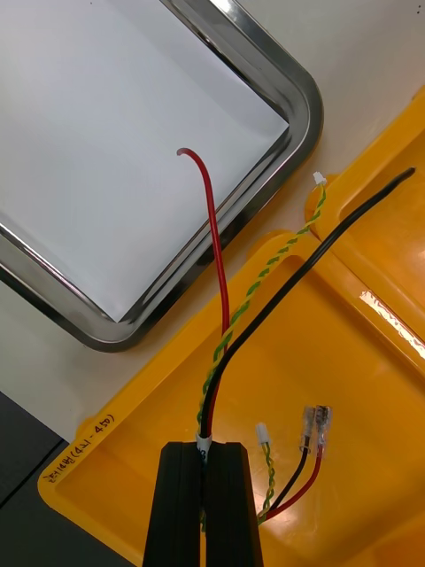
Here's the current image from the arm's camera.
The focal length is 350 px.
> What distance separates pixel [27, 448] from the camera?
545mm.
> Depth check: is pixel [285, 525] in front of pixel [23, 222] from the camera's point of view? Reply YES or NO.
NO.
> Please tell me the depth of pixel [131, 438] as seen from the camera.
346mm from the camera.
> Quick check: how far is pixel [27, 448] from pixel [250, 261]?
Approximately 525mm.
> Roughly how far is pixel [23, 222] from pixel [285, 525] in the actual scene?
~395mm
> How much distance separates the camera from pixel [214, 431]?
337mm or so.
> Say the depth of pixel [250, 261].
Roughly 220mm.
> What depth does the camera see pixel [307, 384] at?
I'd estimate 316mm.
